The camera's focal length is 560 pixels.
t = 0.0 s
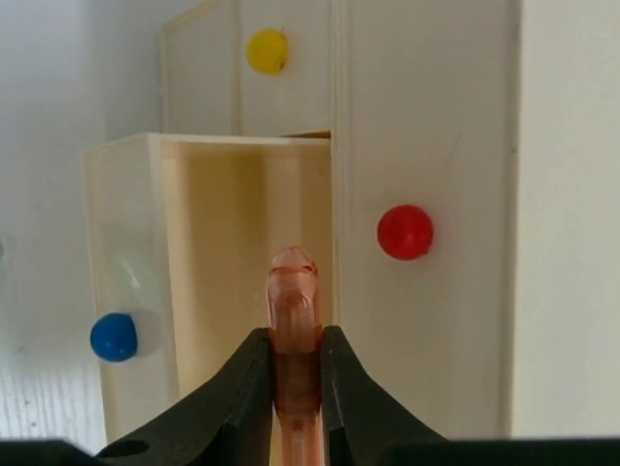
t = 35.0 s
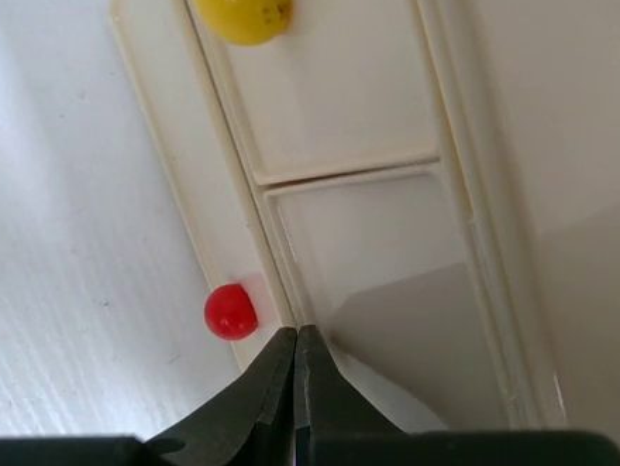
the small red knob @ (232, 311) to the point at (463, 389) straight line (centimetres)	10
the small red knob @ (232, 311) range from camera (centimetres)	18
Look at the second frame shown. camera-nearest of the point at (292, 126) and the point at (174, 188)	point at (292, 126)
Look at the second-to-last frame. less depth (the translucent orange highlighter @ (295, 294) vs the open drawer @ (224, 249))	translucent orange highlighter
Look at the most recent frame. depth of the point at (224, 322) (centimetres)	18
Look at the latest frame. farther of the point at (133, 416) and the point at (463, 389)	point at (133, 416)
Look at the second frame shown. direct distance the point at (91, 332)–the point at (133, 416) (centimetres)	4
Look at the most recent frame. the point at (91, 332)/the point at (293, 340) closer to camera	point at (293, 340)
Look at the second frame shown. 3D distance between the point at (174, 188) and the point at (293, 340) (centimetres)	10
